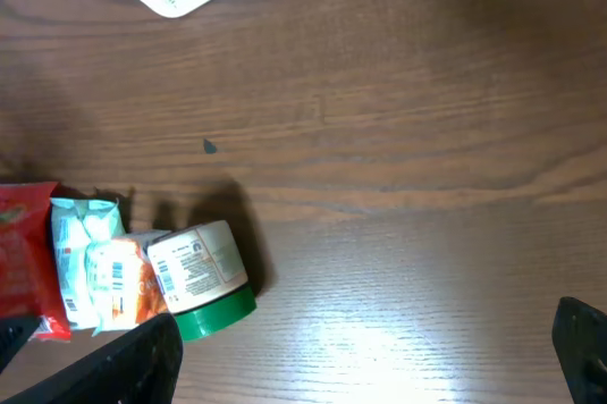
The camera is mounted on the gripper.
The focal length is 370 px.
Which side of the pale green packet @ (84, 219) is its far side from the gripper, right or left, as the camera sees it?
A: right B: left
B
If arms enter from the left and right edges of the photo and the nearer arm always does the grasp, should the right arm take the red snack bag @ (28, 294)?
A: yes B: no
B
